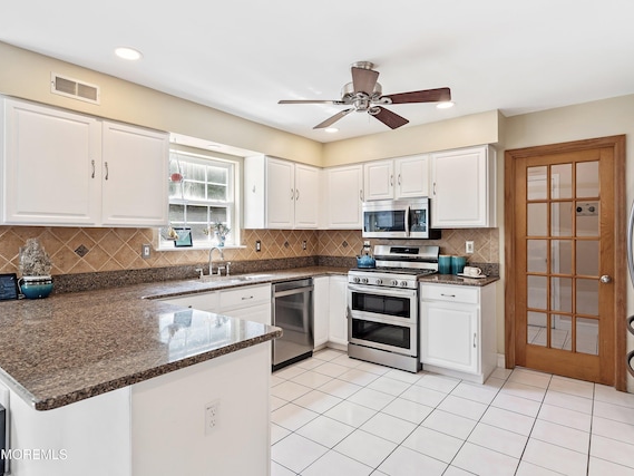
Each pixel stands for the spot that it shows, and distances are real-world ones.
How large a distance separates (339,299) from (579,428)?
230 cm

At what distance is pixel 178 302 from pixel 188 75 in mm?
1654

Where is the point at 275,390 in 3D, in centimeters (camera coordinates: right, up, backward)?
(-35, -128, -315)

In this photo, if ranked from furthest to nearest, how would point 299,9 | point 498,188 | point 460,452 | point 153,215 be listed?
1. point 498,188
2. point 153,215
3. point 460,452
4. point 299,9

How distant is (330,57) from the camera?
2.44 metres

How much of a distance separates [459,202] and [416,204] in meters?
0.44

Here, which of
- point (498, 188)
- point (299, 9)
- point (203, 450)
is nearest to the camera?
point (203, 450)

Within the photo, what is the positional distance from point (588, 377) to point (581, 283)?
83 cm

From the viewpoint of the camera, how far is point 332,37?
2.19 meters

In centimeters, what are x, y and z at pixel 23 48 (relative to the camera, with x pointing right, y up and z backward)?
(-179, 116, -227)

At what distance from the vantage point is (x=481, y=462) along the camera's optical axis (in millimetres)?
2196

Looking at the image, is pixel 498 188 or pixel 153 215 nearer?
pixel 153 215

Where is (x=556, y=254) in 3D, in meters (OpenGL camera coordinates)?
(2.24, -0.16, -3.53)

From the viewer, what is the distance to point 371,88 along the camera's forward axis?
7.75 ft

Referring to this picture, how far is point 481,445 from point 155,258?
2.87 meters

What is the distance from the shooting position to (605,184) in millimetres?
3279

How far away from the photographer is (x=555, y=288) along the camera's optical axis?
3.55 metres

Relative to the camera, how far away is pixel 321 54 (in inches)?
94.1

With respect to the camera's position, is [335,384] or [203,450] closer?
[203,450]

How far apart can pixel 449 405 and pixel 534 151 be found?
2453 mm

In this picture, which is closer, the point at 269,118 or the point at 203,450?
the point at 203,450

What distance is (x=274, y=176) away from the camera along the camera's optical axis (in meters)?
4.07

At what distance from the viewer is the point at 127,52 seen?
2345 mm
